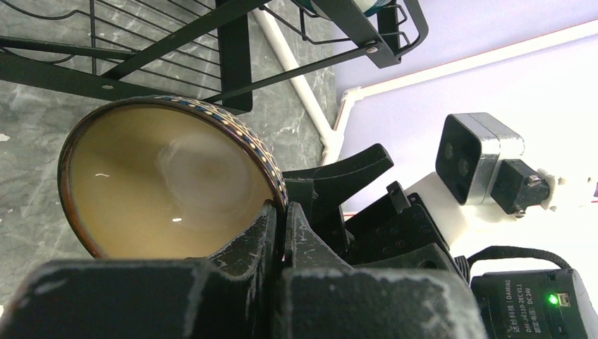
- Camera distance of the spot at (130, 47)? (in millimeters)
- Depth: 313 millimeters.
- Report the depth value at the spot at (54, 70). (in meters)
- Close to 0.202 meters.
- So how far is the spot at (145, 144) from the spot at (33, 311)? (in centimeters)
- Best guess: 13.1 centimeters.
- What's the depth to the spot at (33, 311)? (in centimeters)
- Estimated at 3.1 centimeters.
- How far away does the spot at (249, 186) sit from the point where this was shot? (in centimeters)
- The depth is 16.0 centimeters.
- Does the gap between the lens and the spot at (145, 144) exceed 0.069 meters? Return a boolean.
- True
